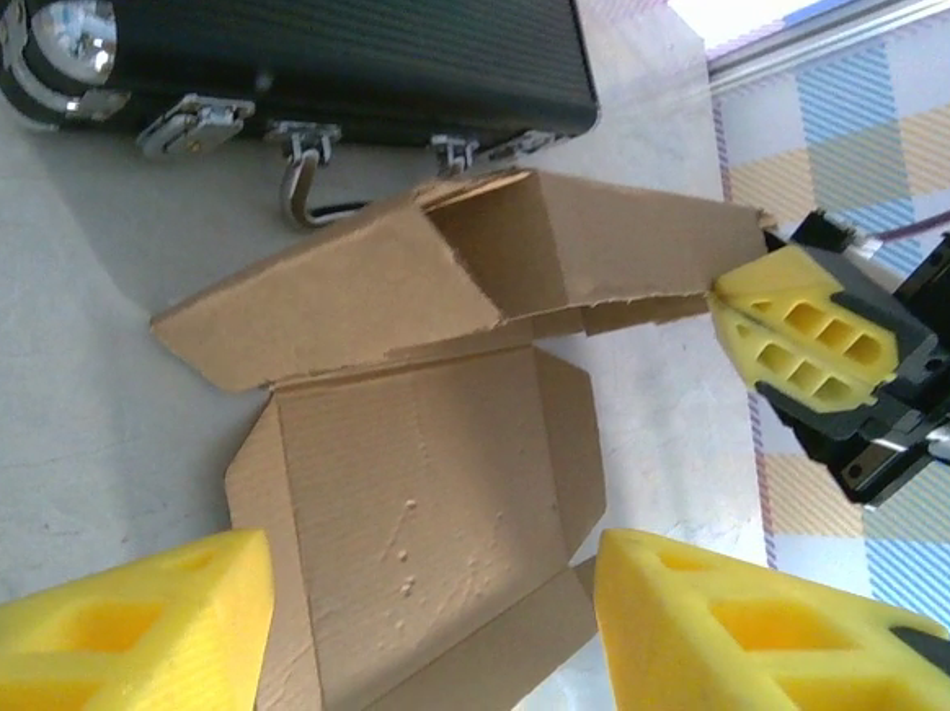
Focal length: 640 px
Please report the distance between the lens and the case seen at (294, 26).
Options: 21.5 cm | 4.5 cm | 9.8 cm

21.5 cm

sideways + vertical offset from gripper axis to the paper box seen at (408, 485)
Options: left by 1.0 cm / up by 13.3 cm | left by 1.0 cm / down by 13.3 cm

left by 1.0 cm / down by 13.3 cm

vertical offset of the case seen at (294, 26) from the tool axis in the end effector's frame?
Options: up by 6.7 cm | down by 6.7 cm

up by 6.7 cm

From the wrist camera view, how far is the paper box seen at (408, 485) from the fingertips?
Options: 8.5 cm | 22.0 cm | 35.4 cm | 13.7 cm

22.0 cm

